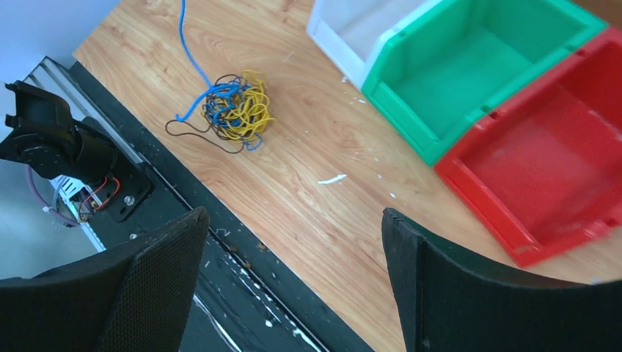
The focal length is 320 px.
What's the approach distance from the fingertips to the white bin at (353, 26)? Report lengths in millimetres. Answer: About 350 millimetres along the axis.
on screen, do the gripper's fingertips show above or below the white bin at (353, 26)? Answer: In the picture, the gripper's fingertips are below the white bin at (353, 26).
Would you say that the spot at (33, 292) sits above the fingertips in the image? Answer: No.
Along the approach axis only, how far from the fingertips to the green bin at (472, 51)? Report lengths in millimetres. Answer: 270 millimetres ahead.
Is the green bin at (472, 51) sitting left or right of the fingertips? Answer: Right, I think.
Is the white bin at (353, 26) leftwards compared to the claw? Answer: No.
